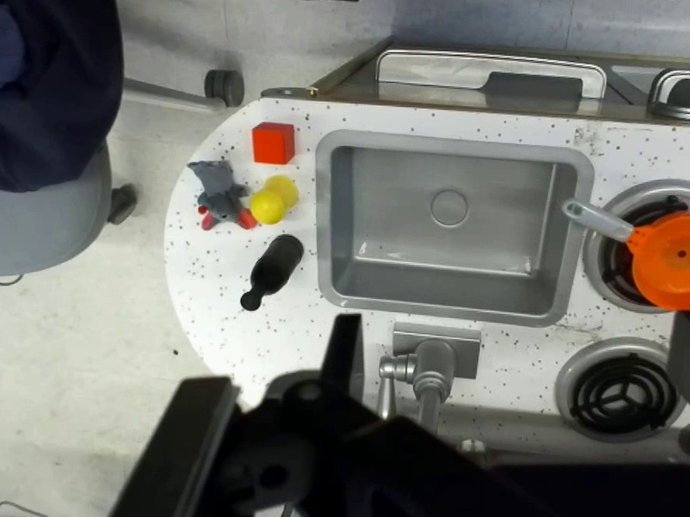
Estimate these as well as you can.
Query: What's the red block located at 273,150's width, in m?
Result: Edge to edge, the red block located at 273,150 spans 0.035 metres.
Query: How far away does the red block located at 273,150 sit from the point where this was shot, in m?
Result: The camera is separated from the red block located at 273,150 by 0.493 metres.
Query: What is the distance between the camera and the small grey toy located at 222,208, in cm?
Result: The small grey toy located at 222,208 is at a depth of 52.1 centimetres.
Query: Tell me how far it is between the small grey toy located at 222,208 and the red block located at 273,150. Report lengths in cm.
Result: The distance of the small grey toy located at 222,208 from the red block located at 273,150 is about 7.7 centimetres.
